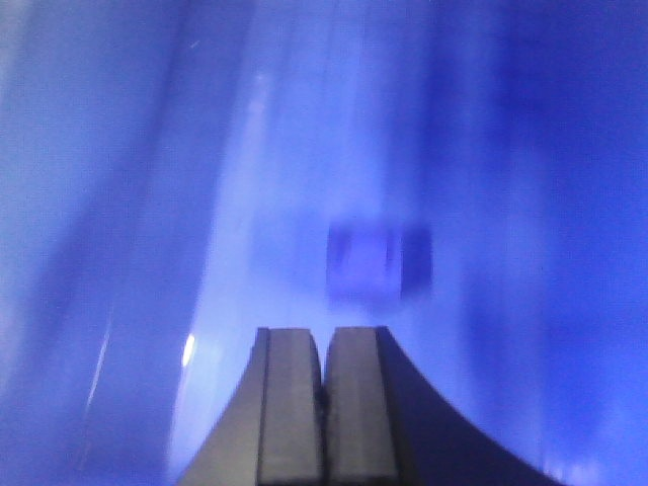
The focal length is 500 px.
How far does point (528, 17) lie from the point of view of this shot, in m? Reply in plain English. The range from the camera to point (528, 17) is 0.434 m.
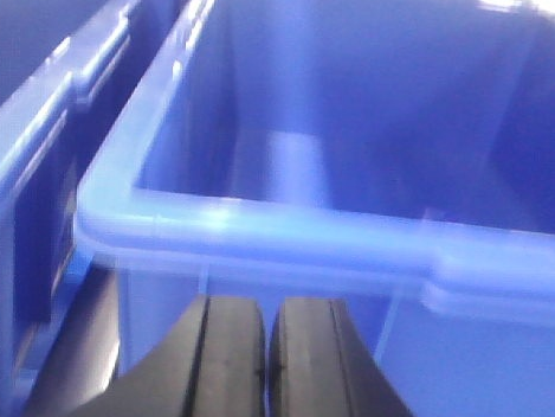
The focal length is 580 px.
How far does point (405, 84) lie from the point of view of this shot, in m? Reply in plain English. The range from the camera to point (405, 84) is 0.623 m.
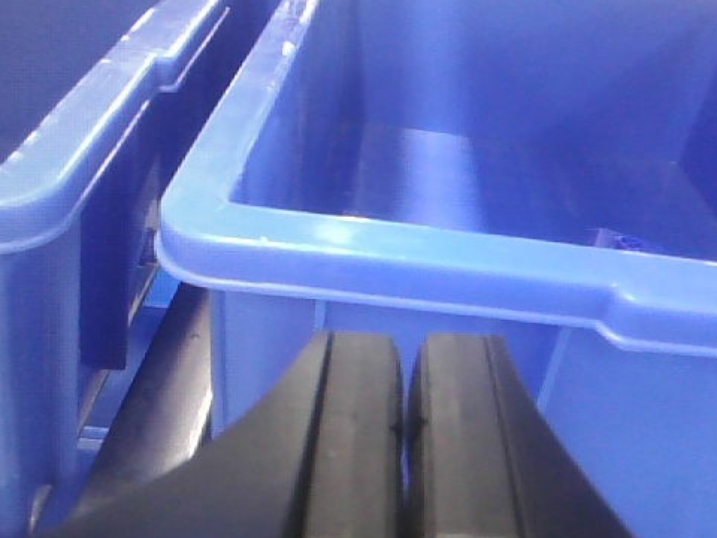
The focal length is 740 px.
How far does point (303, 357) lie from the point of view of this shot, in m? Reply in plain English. The range from the camera to point (303, 357) is 0.111 m.
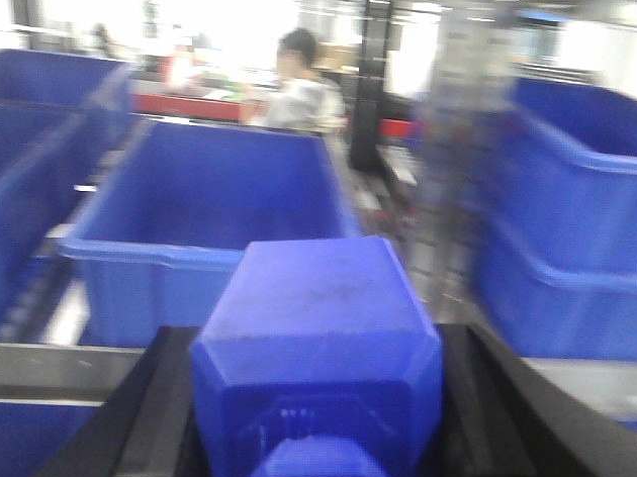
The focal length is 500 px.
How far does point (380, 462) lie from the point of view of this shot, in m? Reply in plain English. The range from the camera to point (380, 462) is 0.080 m.
